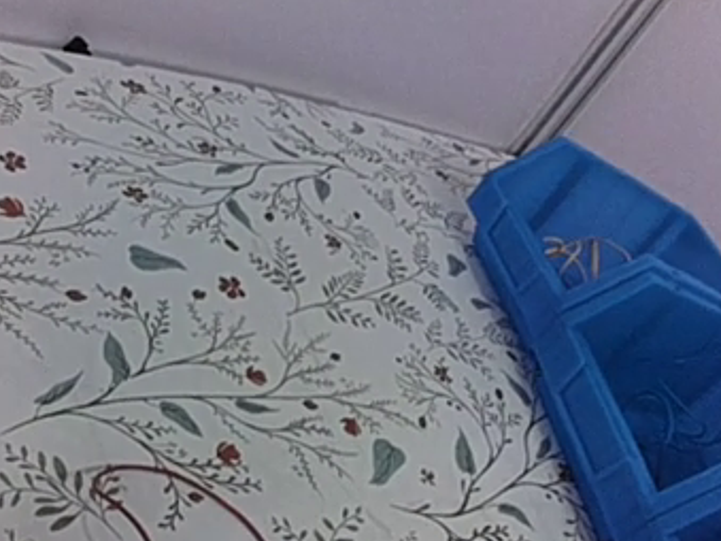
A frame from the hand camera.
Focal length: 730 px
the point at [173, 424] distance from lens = 304 mm.
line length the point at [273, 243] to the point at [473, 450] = 173 mm.
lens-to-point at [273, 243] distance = 443 mm.
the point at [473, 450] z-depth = 407 mm.
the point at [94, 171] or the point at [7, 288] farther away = The point at [94, 171].
